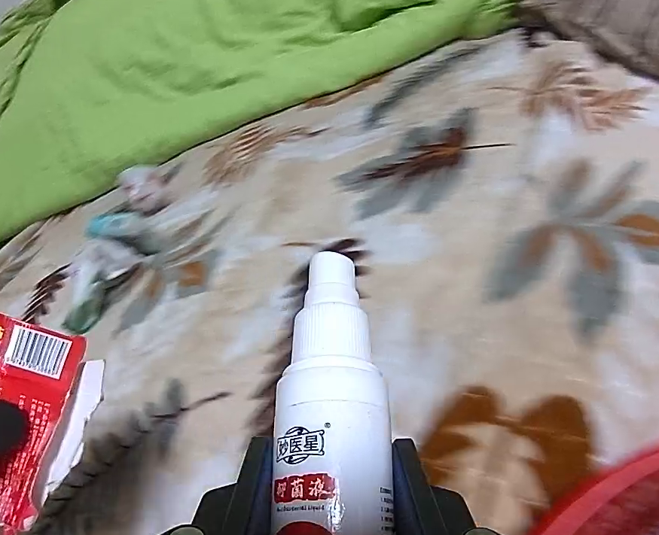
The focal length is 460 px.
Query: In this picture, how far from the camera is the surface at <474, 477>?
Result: about 19.1 centimetres
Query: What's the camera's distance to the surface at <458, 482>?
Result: about 19.2 centimetres
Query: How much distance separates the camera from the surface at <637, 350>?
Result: about 19.9 centimetres
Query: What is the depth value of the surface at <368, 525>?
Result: about 8.9 centimetres
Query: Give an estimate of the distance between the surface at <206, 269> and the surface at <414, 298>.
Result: about 18.9 centimetres
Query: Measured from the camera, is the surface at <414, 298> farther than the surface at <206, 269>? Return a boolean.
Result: false
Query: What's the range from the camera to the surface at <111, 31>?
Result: about 65.9 centimetres
